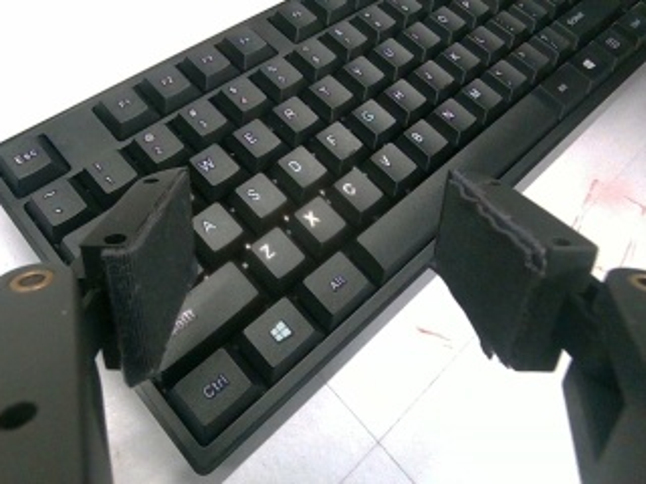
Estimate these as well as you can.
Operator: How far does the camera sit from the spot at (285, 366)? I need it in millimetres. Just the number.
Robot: 126
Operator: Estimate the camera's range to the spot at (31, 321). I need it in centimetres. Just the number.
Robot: 6.2
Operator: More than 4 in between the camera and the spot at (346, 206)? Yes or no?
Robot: yes
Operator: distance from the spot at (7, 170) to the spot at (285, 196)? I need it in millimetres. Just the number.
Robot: 92
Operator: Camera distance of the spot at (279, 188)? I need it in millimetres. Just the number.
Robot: 154
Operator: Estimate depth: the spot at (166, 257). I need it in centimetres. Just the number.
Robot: 8.9
